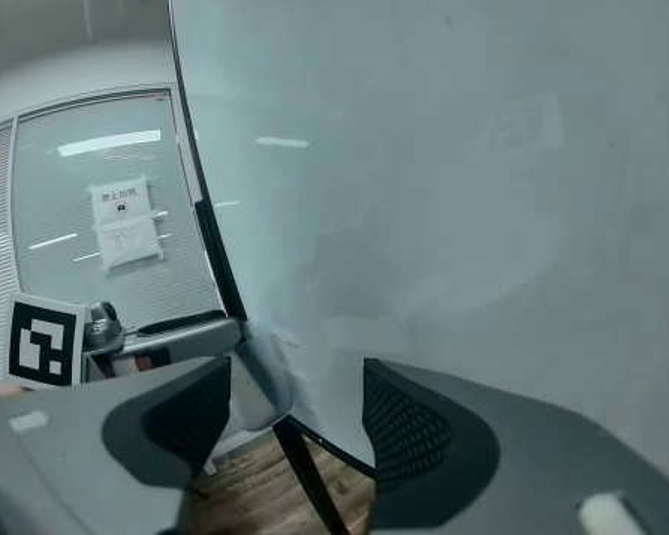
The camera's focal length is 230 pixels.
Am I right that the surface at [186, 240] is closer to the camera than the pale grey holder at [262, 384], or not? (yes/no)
no
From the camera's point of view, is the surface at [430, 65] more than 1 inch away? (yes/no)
yes
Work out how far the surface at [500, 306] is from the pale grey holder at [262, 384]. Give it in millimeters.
200 millimeters
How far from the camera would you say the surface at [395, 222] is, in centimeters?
10.2 centimeters
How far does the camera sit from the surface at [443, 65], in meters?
0.064 meters
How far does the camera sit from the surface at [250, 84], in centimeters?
13.6 centimeters
